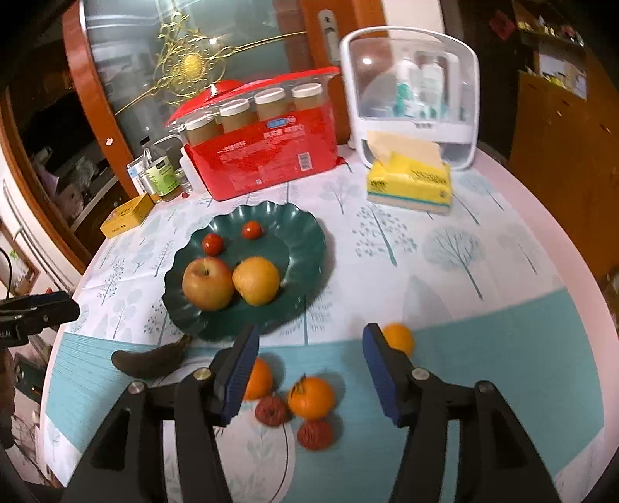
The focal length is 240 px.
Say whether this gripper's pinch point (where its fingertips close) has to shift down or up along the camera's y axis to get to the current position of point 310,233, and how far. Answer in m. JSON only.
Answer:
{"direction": "up", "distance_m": 0.081}

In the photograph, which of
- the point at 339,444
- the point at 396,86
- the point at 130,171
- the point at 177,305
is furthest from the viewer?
the point at 130,171

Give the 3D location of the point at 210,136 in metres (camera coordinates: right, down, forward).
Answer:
(-0.179, -0.232, 0.350)

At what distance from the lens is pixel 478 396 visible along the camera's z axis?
0.057m

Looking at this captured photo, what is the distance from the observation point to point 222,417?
0.204 feet

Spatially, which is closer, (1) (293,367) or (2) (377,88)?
(1) (293,367)

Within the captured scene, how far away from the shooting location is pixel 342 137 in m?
0.545

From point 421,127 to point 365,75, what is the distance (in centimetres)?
13.6

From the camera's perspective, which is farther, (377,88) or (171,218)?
(171,218)

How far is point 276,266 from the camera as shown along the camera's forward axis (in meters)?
0.309

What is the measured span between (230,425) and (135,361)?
149mm

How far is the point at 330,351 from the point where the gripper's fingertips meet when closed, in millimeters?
110

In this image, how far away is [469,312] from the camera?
21.5cm

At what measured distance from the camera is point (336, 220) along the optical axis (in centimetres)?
35.4

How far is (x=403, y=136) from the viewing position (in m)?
0.334

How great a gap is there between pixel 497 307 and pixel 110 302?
0.627 metres

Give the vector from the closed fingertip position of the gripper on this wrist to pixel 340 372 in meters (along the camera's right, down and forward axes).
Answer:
(0.028, 0.066, 0.080)

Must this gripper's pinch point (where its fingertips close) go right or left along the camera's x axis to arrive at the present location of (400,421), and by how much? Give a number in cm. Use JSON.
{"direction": "right", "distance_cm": 2.9}

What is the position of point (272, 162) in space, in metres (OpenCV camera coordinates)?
(-0.072, -0.199, 0.418)

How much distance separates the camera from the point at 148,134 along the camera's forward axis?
1.640 ft

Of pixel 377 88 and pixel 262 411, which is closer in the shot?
pixel 262 411

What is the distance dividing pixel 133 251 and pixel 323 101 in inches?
20.18

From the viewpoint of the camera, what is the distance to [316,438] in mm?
152

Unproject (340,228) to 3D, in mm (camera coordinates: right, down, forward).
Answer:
(44, -54, 339)

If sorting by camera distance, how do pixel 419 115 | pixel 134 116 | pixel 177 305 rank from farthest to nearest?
pixel 134 116
pixel 419 115
pixel 177 305

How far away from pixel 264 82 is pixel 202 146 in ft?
0.520

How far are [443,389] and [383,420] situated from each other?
144mm
